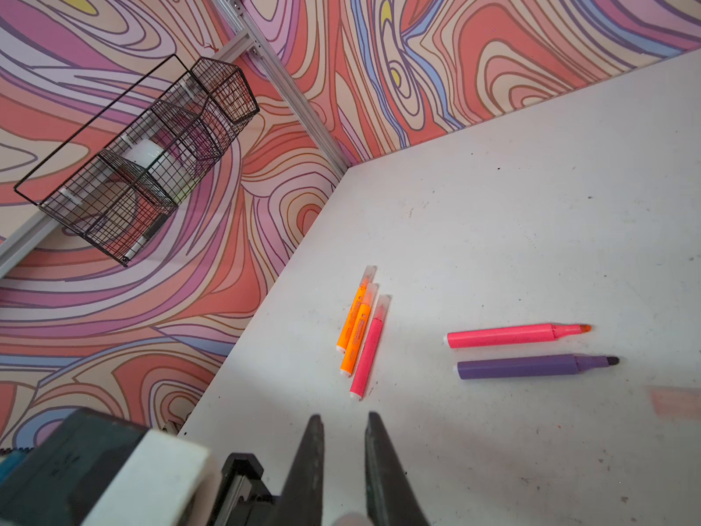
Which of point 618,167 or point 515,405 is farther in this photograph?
point 618,167

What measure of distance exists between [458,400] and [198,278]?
0.559 metres

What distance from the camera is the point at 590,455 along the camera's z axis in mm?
212

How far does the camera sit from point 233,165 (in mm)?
672

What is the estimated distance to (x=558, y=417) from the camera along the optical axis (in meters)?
0.234

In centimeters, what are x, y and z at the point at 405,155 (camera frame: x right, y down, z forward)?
(12.2, -22.7, 66.6)

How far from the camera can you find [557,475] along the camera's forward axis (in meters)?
0.215

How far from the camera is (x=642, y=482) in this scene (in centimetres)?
19.2

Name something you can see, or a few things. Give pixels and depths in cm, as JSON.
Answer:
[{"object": "purple pen", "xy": [533, 365], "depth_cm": 25.5}, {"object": "uncapped pink pen", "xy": [515, 334], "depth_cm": 28.0}]

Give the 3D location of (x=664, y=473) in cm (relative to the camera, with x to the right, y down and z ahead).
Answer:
(19.4, 12.1, 18.9)

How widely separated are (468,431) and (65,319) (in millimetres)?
635

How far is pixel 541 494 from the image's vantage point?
8.43 inches

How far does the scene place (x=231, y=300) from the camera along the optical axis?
67.2 centimetres

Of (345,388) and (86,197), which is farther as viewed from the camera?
(86,197)

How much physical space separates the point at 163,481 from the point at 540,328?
291mm

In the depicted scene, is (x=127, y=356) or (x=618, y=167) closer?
(x=618, y=167)

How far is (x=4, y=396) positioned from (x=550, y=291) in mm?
769

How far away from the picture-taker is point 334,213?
2.337 ft
